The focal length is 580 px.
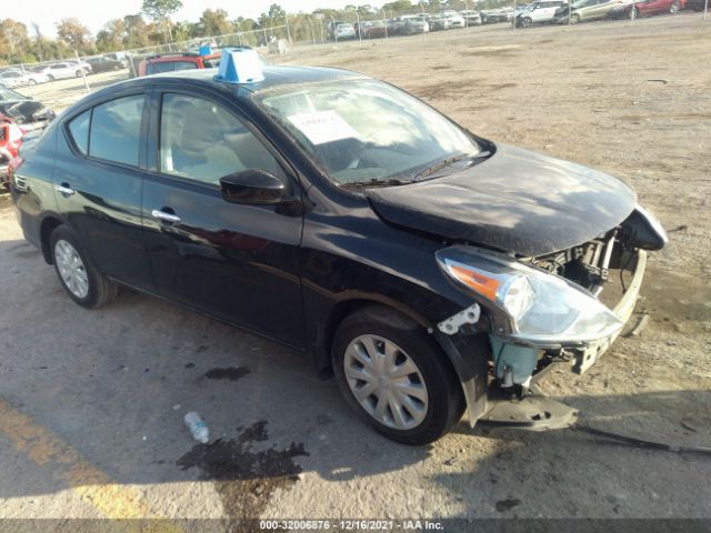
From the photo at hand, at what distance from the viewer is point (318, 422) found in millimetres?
3137

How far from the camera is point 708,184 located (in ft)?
20.1

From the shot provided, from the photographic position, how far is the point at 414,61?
2430 cm

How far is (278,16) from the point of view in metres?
66.4

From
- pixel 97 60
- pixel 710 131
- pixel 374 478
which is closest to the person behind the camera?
pixel 374 478

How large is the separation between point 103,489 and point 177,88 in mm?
2299

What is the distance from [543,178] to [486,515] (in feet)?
5.84

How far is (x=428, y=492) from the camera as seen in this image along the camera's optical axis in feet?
8.56

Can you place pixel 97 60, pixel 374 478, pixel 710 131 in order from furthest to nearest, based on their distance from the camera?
1. pixel 97 60
2. pixel 710 131
3. pixel 374 478

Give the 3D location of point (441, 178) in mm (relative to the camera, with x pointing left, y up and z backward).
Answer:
(-467, 479, -3129)

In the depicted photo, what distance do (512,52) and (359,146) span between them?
71.8 feet

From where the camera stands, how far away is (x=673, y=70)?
45.9 ft

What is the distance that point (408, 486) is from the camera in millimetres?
2652

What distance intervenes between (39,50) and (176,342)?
72.6 m

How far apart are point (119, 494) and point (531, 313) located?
2089 millimetres

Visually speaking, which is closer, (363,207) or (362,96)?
(363,207)

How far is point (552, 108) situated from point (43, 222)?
9466 mm

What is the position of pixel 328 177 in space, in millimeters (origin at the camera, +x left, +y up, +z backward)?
(139, 458, -2955)

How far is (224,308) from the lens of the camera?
3469 mm

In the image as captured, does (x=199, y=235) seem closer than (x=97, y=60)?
Yes

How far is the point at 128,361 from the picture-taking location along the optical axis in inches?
154

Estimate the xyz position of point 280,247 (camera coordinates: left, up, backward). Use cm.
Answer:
(39, 10, -300)

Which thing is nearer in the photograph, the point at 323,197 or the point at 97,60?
the point at 323,197
